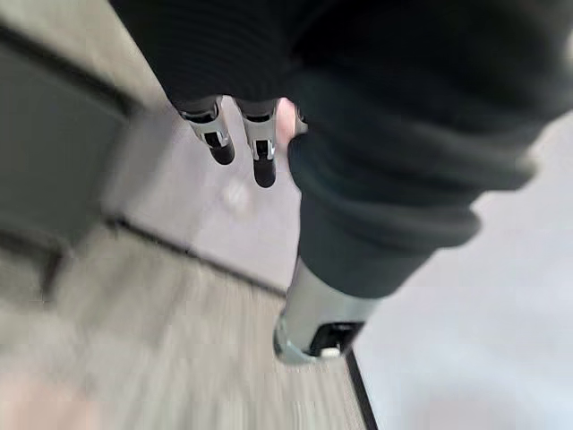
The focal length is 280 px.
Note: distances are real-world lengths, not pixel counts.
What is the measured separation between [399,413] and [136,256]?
0.89m

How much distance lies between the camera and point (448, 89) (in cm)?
4.7

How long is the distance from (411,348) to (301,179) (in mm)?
993

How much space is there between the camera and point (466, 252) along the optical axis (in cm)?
95.0

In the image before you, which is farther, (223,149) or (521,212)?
(521,212)

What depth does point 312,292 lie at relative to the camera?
0.09m

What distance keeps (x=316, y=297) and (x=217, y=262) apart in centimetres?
91.2

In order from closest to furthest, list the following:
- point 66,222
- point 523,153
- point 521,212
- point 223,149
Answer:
1. point 523,153
2. point 223,149
3. point 66,222
4. point 521,212

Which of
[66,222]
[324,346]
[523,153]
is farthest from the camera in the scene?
[66,222]

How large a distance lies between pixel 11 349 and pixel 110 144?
419mm

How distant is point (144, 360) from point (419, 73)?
73.8 cm

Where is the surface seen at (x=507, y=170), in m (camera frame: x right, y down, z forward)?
(0.047, -0.013, 0.061)

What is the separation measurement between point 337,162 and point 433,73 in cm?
2.4

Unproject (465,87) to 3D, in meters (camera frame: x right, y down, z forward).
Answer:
(0.029, -0.024, 0.047)

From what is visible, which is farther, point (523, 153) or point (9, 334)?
point (9, 334)

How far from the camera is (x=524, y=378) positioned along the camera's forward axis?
0.65 meters

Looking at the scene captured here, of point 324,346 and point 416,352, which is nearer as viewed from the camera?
point 324,346

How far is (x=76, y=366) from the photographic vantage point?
1.749ft

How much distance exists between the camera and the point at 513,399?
2.121ft

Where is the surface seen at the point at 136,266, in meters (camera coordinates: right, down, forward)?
(-0.439, 0.098, 0.786)

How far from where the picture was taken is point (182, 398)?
61.0cm

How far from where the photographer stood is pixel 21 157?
0.41m

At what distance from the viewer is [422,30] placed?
4.2 cm
